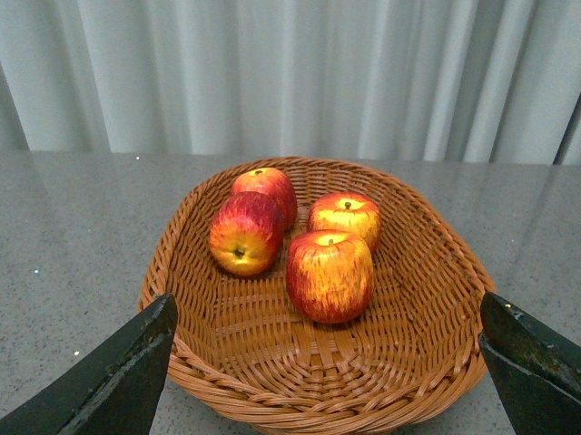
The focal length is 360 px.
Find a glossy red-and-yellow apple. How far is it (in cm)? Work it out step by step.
Location: (270, 181)
Opposite edges: (244, 173), (297, 209)
Apparent size = √((297 − 244)² + (209 − 173)²) = 64 px
Real size ≈ 7.0 cm
Depth = focal length × real size ÷ apparent size = 360 × 7.0 ÷ 64 = 39.4 cm
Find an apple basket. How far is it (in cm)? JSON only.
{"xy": [275, 371], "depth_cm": 24.5}
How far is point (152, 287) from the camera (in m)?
0.239
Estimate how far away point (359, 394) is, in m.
0.231
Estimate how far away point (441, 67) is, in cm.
59.2
